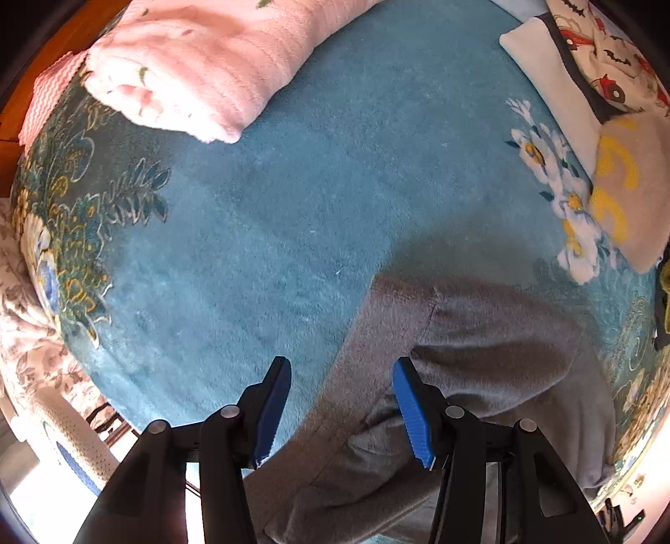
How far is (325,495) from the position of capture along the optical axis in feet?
0.459

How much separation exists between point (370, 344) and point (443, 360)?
0.048 metres

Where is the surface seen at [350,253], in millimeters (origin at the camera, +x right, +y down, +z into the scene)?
(9, -22, 169)

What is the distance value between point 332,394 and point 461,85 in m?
0.270

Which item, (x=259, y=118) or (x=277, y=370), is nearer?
(x=277, y=370)

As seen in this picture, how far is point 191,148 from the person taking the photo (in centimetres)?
15.6

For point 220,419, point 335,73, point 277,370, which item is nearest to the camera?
point 220,419

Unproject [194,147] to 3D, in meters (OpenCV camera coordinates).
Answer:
(-0.112, -0.109, 0.157)

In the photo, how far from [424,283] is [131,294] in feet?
0.786

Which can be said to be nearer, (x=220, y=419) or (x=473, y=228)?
(x=220, y=419)

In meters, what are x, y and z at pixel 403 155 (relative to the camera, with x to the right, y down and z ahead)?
(0.046, -0.093, 0.161)

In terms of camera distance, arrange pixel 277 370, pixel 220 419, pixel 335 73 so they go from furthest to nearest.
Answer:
1. pixel 335 73
2. pixel 277 370
3. pixel 220 419

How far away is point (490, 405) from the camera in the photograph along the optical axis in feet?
0.445

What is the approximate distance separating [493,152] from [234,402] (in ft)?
0.954

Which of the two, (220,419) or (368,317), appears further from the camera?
(368,317)

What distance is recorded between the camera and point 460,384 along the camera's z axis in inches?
5.46

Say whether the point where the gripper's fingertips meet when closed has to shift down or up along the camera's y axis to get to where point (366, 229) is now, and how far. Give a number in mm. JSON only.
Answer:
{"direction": "up", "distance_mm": 73}

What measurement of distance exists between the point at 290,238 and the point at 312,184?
1.55 inches

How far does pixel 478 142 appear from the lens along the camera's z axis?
15.8 centimetres

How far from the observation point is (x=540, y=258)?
16.9cm

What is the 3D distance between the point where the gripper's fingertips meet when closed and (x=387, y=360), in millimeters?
42

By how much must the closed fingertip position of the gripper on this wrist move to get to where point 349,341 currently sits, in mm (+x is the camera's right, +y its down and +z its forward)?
(8, 0, 32)

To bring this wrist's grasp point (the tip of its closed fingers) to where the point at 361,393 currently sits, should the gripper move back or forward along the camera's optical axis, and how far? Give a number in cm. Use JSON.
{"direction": "forward", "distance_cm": 3.2}

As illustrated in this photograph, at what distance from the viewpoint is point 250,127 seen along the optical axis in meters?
0.156

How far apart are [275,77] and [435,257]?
0.165 metres

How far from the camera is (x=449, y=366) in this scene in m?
0.145

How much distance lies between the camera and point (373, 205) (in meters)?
0.165
